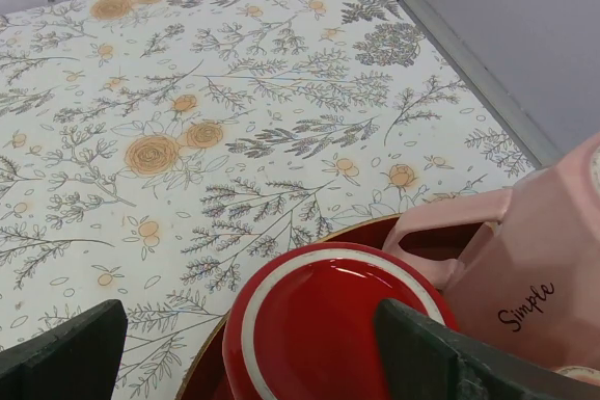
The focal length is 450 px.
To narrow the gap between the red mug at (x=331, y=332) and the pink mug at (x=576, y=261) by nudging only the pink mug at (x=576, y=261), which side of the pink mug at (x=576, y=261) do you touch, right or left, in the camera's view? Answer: right
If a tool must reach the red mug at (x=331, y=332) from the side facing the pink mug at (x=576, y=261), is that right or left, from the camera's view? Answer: right
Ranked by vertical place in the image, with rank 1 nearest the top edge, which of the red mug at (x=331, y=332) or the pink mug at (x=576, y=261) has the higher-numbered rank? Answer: the red mug
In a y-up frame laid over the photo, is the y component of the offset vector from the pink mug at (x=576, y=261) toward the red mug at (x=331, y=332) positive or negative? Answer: negative
